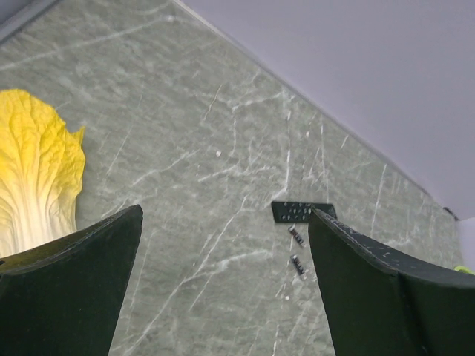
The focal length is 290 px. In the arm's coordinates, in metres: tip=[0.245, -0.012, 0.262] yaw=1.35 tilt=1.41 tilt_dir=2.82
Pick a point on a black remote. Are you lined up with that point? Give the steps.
Black remote: pixel (287, 211)
Spot straight below the gripper: (116, 281)
Error right in the image ≈ 0.255 m
Error up in the image ≈ 0.140 m
Image right, in the arm's axes = (cos(yaw), sin(yaw)) = (cos(1.35), sin(1.35)) = (0.219, 0.976)
Image up, in the arm's axes = (-sin(yaw), cos(yaw)) = (-0.976, 0.219)
Move = error right · image right + error up · image up = 0.255 · (0.219, 0.976) + 0.140 · (-0.976, 0.219) = (-0.081, 0.280) m
Target = tip + move = (0.245, -0.012) + (-0.081, 0.280) = (0.164, 0.268) m
Length of the move = √((-0.081)² + 0.280²) = 0.291 m
Lined up (within 0.02 m)? 0.291 ≥ 0.02, so no
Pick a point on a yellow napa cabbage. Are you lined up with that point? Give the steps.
Yellow napa cabbage: pixel (41, 157)
Spot straight below the gripper: (116, 281)
Error right in the image ≈ -0.105 m
Error up in the image ≈ 0.087 m
Image right, in the arm's axes = (cos(yaw), sin(yaw)) = (cos(1.35), sin(1.35)) = (0.219, 0.976)
Image up, in the arm's axes = (-sin(yaw), cos(yaw)) = (-0.976, 0.219)
Move = error right · image right + error up · image up = -0.105 · (0.219, 0.976) + 0.087 · (-0.976, 0.219) = (-0.108, -0.083) m
Target = tip + move = (0.245, -0.012) + (-0.108, -0.083) = (0.137, -0.095) m
Length of the move = √((-0.108)² + (-0.083)²) = 0.136 m
Lined up (within 0.02 m)? 0.136 ≥ 0.02, so no
